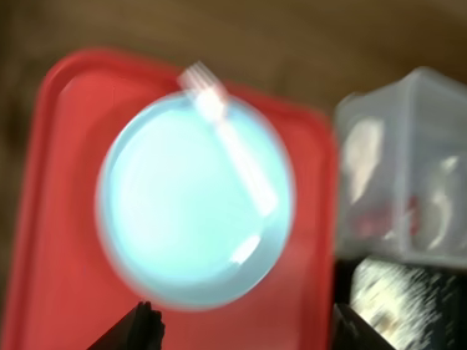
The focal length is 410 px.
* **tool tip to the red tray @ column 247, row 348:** 31.6 centimeters
